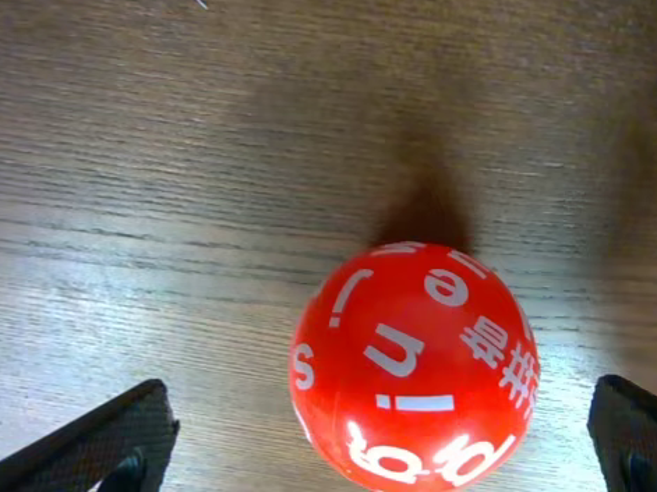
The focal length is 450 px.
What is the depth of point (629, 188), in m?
0.134
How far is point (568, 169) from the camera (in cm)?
13.2
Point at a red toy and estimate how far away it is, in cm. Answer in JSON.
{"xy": [414, 372], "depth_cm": 9.4}
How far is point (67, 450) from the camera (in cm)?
6.6
